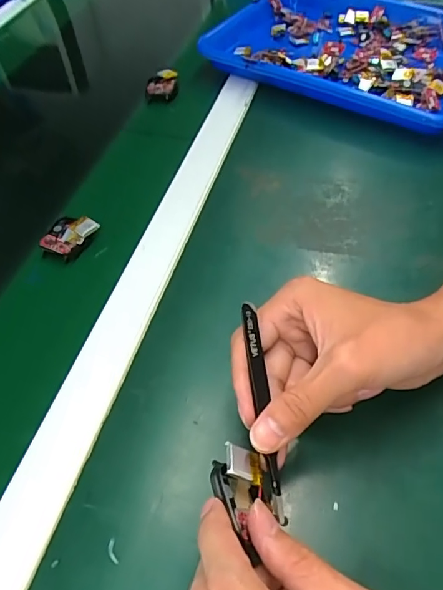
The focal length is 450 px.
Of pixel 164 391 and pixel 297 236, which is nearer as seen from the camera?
pixel 164 391

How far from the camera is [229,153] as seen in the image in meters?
0.47

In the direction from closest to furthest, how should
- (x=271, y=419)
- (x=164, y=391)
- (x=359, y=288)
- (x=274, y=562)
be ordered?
(x=274, y=562), (x=271, y=419), (x=164, y=391), (x=359, y=288)

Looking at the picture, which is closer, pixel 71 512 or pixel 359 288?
pixel 71 512

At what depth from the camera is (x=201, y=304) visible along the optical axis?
366 mm

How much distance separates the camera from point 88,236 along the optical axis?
0.41m

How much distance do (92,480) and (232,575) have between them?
0.458 feet

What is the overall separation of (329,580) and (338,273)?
23.6cm

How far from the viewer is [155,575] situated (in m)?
0.25

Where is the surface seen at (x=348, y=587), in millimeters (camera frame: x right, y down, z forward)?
(54, 124, 192)

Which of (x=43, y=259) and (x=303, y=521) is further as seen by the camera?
(x=43, y=259)

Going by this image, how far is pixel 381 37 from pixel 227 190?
1.125 ft

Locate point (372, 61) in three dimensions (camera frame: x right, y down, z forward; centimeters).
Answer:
(18.2, -28.1, 54.5)

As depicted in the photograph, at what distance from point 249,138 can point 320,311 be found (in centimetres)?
29.4

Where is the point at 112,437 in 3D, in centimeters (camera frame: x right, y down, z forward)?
(-7.1, 9.4, 29.8)

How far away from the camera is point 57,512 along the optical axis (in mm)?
273

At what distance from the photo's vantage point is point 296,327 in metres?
0.27

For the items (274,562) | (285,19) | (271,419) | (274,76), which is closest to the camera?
(274,562)

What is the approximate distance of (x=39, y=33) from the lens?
206.7cm

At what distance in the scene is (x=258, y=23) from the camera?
24.82 inches

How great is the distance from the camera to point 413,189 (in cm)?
43.1

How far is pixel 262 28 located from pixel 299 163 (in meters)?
0.29

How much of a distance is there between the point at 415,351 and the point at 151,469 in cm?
17.4
